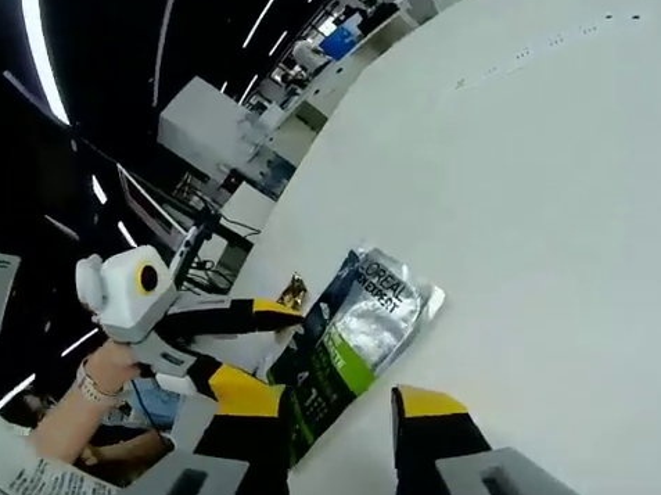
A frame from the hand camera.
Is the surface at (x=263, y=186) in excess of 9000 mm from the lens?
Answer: nope
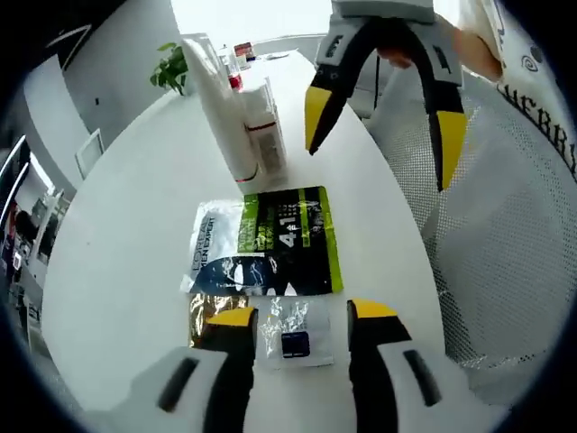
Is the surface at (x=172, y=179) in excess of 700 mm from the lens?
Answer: nope
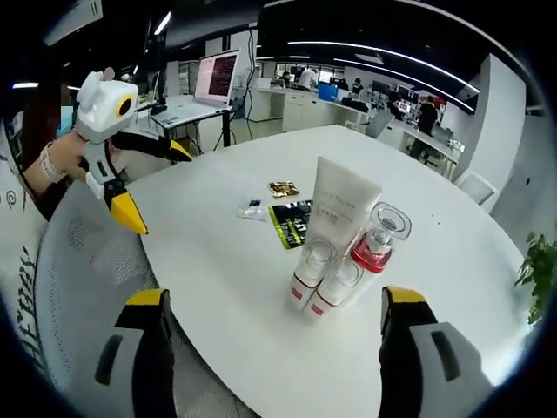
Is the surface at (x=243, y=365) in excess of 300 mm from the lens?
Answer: nope
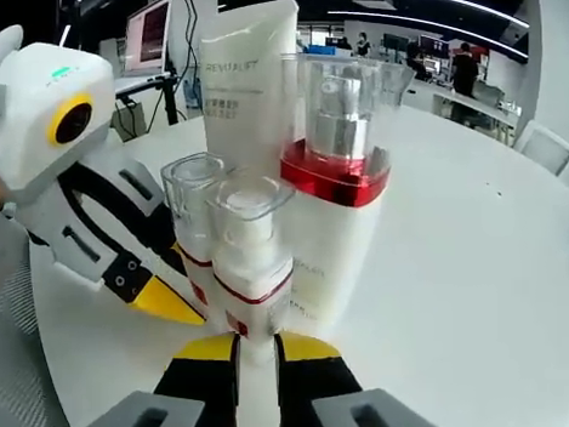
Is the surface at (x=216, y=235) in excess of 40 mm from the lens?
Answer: yep
